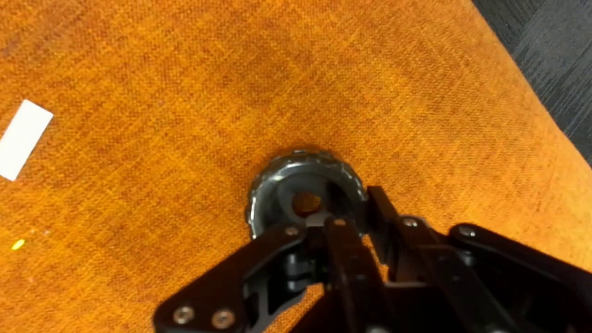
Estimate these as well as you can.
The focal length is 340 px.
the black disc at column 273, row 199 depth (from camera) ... 17 cm
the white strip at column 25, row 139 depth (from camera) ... 17 cm
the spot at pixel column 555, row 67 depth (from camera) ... 95 cm
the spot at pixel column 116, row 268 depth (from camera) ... 18 cm
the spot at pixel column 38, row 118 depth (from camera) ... 17 cm
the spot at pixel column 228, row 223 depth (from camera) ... 19 cm
